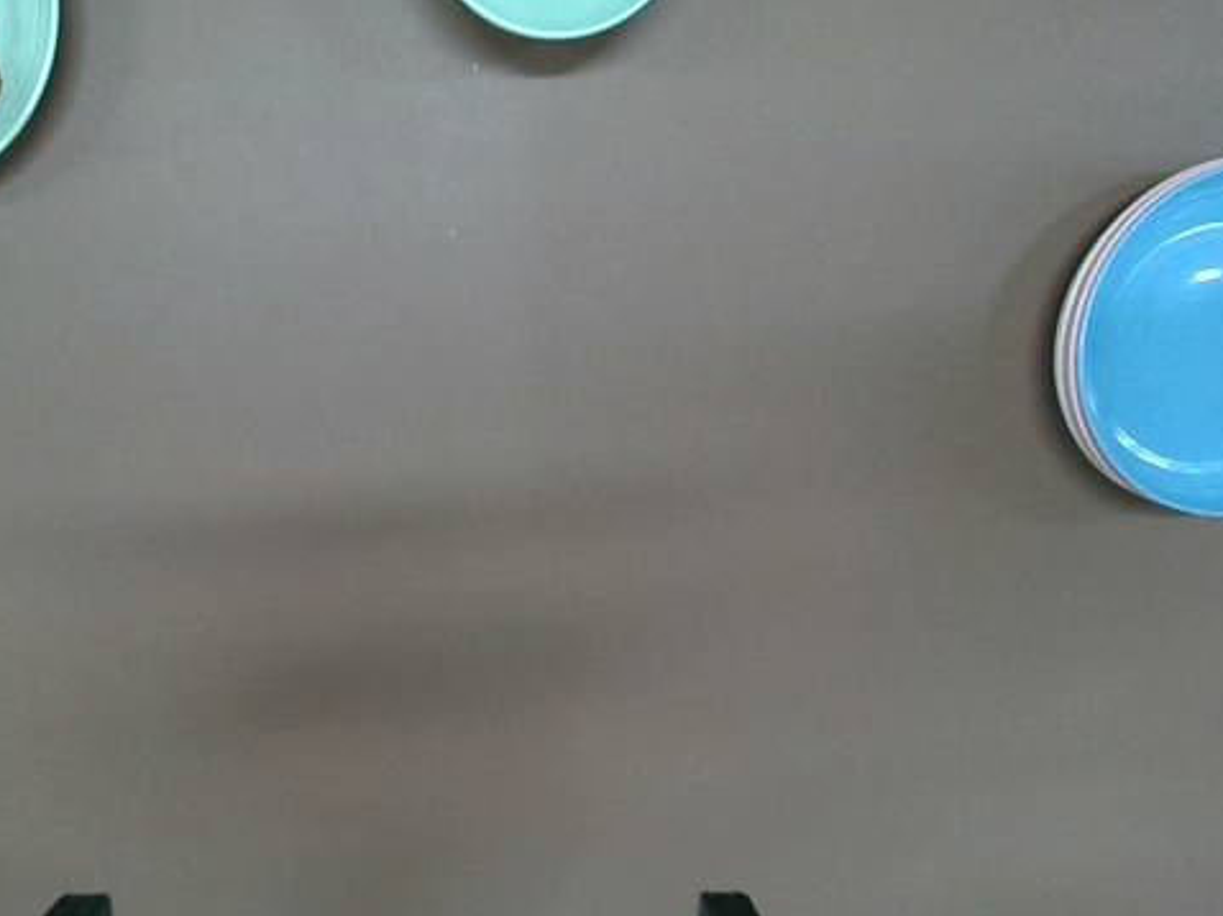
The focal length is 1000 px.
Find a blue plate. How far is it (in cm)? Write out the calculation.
Location: (1196, 339)
Edge pixels: (1166, 180), (1166, 507)
Apparent span = 507 − 180 = 327 px
Actual span ≈ 18.8 cm
Depth = focal length × actual span ÷ apparent span = 1000 × 18.8 ÷ 327 = 57.5 cm
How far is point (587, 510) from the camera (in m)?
0.59
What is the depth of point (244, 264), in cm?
53.9
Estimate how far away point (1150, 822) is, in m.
0.67
